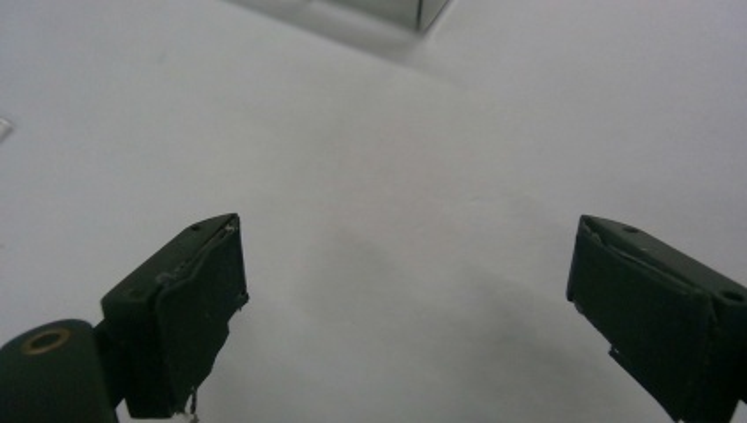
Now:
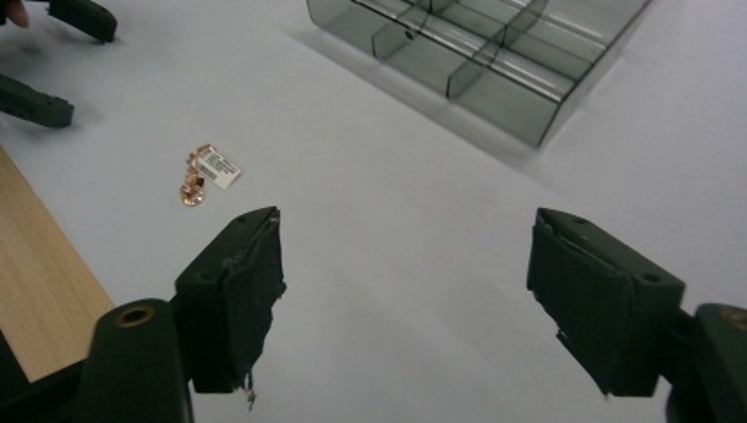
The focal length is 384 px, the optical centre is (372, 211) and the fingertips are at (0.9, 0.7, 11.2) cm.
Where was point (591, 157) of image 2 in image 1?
[488, 35]
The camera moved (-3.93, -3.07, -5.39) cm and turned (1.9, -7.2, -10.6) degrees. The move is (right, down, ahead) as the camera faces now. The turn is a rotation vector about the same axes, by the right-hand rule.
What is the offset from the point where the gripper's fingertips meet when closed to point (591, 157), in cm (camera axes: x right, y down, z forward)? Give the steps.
In image 1: (488, 35)
Lens distortion: small
Without the rotation = (488, 35) rotated by (-1.9, 7.2, 10.6) degrees = (572, 71)
Disparity in y = 71 - 157 = -86 px
Pixels from centre = 71 - 211 = -140 px
Depth = (focal length * move down - pixels from centre * move ahead) / disparity = (384 * (-3.07) - (-140) * (-5.39)) / (-86) = (-1178.88 - 754.6) / (-86) = -1933.48 / (-86) = 22.5 cm
Right of the camera = (x - centre x) * depth / focal length = (591 - 372) * 22.5 / 384 = 12.8 cm
Down from the camera = (y - centre y) * depth / focal length = (157 - 211) * 22.5 / 384 = -3.2 cm
Offset = (right, down, depth) - fingertips = (12.8, -3.2, 22.5) - (0.9, 0.7, 11.2) = (11.9, -3.9, 11.3) cm
Between the fingers? no
